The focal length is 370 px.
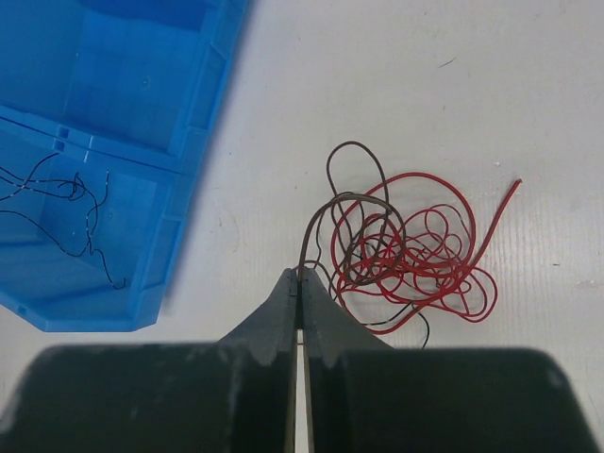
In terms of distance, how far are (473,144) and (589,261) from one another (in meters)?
0.117

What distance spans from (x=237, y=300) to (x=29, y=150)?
29.9 centimetres

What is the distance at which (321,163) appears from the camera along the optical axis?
0.328m

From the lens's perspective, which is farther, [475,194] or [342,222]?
[342,222]

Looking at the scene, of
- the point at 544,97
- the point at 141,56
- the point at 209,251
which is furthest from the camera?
the point at 141,56

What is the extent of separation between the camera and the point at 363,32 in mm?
314

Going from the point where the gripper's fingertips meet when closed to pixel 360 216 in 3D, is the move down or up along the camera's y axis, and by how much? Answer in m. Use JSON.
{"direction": "up", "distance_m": 0.030}

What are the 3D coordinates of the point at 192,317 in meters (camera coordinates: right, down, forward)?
(-0.114, 0.088, 0.376)

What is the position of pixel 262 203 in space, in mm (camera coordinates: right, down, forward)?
(-38, -26, 348)

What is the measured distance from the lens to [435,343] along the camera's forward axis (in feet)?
0.968

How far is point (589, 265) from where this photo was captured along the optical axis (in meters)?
0.259

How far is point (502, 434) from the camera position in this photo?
0.029 metres

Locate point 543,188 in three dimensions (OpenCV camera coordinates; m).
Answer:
(0.177, -0.032, 0.269)

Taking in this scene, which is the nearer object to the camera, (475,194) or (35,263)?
(475,194)

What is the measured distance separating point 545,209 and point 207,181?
29.4 centimetres

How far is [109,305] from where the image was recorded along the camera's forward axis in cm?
34.2

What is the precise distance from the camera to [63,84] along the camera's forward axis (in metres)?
0.421

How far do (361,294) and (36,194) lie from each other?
401 mm

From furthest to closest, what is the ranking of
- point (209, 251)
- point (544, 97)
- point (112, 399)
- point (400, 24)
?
1. point (209, 251)
2. point (400, 24)
3. point (544, 97)
4. point (112, 399)

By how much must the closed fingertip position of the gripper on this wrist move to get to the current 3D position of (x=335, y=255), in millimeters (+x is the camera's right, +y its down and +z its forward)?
(30, 3, 174)

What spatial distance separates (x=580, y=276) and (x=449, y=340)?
0.338 feet

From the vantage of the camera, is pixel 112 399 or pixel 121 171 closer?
pixel 112 399

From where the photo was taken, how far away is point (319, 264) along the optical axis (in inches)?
12.92

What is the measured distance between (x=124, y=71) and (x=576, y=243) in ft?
1.502

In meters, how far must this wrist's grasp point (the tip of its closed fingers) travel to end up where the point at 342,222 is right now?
0.177

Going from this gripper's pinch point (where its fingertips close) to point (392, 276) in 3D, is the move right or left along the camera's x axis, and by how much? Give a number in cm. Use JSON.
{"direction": "right", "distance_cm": 7.5}

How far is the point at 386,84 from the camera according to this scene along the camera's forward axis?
30.8 cm
